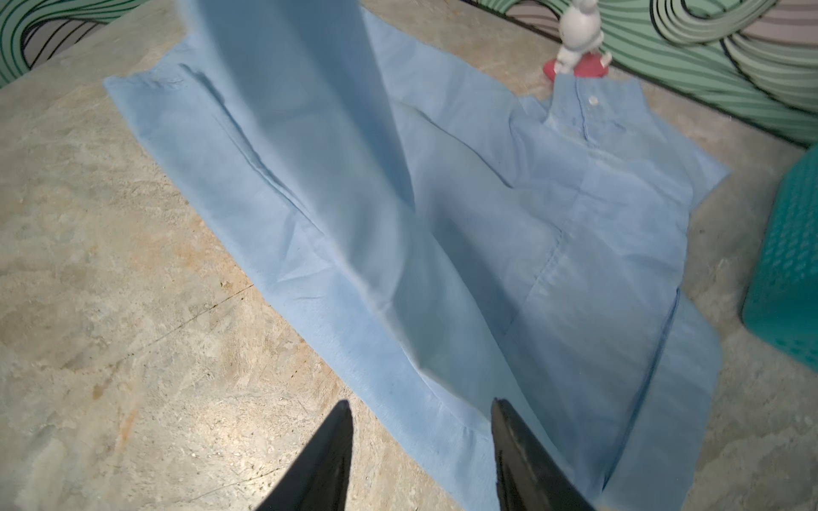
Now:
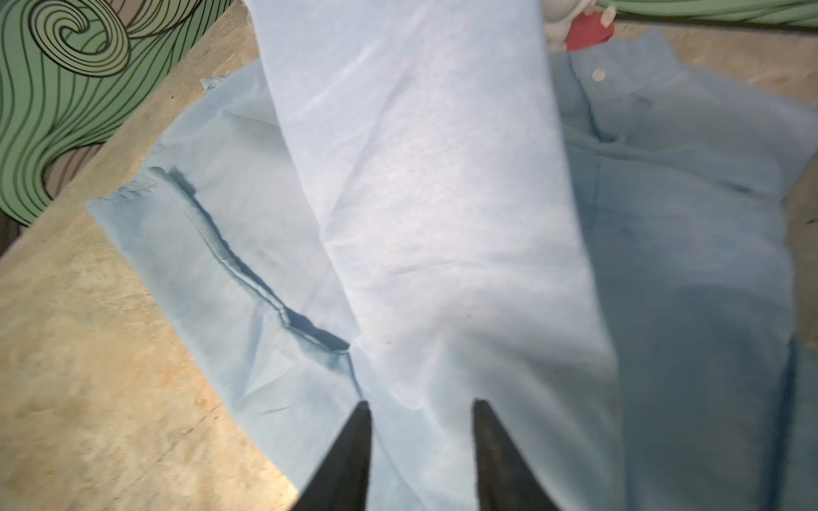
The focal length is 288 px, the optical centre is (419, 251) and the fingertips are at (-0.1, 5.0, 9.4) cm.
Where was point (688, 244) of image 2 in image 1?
[631, 224]
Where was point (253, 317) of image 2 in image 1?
[287, 222]
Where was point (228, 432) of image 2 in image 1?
[254, 311]
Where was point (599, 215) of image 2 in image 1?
[580, 195]
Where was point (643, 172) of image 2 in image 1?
[613, 172]
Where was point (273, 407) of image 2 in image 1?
[307, 295]
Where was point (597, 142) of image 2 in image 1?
[585, 145]
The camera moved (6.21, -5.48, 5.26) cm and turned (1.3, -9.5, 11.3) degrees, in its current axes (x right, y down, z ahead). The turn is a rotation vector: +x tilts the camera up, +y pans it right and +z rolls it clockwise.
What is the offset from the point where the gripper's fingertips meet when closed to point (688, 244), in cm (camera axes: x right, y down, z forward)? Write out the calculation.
Match in image 1: (631, 224)
Lens distortion: small
Corrected for the turn = (631, 224) rotated by (-1.3, 9.5, -11.3) degrees = (703, 175)
Shift in y = 175 - 244 = -69 px
Pixels from centre = 175 - 251 = -76 px
Depth = (focal length · move down - pixels from centre · move ahead) / shift = (288 · (-5.48) - (-76) · 5.26) / (-69) = (-1578.24 - (-399.76)) / (-69) = -1178.48 / (-69) = 17.1 cm
Right of the camera = (x - centre x) · depth / focal length = (688 - 419) · 17.1 / 288 = 16.0 cm
Down from the camera = (y - centre y) · depth / focal length = (244 - 251) · 17.1 / 288 = -0.4 cm
From the fingertips = (right, down, depth) - fingertips = (16.0, -0.4, 17.1) - (-0.1, 5.0, 9.4) = (16.1, -5.4, 7.7) cm
Would closing now pinch that exact spot? no
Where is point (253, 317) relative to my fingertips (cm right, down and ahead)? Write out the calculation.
Match in image 1: (287, 222)
Lens distortion: small
Corrected for the turn = (287, 222) rotated by (-1.3, 9.5, -11.3) degrees = (339, 250)
Shift in x = 339 - 253 = 86 px
Pixels from centre = 339 - 419 = -80 px
Depth = (focal length · move right - pixels from centre · move ahead) / shift = (288 · 6.21 - (-80) · 5.26) / 86 = (1788.48 - (-420.8)) / 86 = 2209.28 / 86 = 25.7 cm
Right of the camera ≈ -14.9 cm
Down from the camera ≈ 5.5 cm
From the fingertips = (right, down, depth) - fingertips = (-14.9, 5.5, 25.7) - (-0.1, 5.0, 9.4) = (-14.8, 0.5, 16.3) cm
Would closing now pinch that exact spot? no
